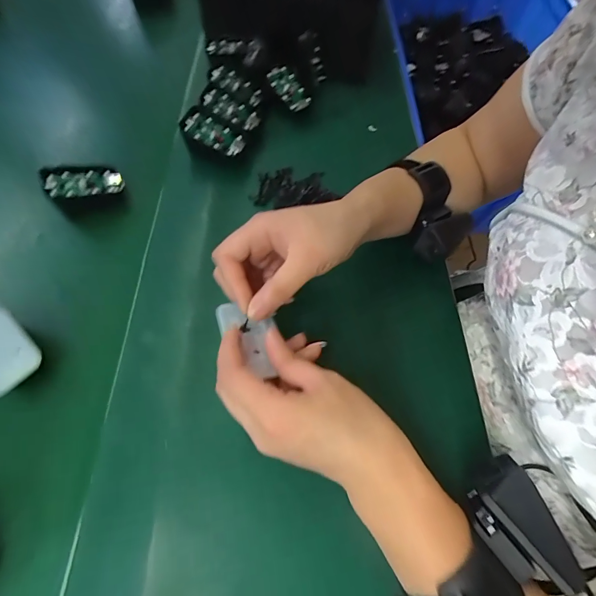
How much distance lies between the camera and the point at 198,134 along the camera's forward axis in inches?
14.75

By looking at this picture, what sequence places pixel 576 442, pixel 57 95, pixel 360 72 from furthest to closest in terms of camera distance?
pixel 57 95 > pixel 360 72 > pixel 576 442

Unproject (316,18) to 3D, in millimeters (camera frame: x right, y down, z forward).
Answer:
(36, -551, 687)

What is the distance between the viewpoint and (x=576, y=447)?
0.182 metres

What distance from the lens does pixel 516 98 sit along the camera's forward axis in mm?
295

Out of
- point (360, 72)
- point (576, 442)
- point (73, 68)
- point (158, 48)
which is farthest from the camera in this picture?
point (73, 68)

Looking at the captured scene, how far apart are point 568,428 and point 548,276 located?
0.086 metres

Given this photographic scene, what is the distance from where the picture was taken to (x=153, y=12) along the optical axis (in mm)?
621

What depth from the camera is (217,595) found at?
23.8 cm

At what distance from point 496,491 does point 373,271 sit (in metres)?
0.178

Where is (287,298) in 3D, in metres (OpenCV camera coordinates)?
(-0.008, 0.000, 0.248)

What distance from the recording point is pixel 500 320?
0.798 ft

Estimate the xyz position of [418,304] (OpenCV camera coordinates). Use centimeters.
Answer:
(10.8, 0.6, 31.0)

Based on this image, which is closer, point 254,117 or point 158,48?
point 254,117

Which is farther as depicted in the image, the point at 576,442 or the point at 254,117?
the point at 254,117

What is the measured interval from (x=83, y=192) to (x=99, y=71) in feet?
2.928

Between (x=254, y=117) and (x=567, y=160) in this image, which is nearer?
(x=567, y=160)

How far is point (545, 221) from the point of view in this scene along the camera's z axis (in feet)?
0.694

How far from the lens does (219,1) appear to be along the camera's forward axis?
1.619 ft

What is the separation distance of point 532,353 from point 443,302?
0.350ft

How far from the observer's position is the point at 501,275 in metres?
0.237

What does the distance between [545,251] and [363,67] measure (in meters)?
0.460

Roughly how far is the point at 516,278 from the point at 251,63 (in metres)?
0.379
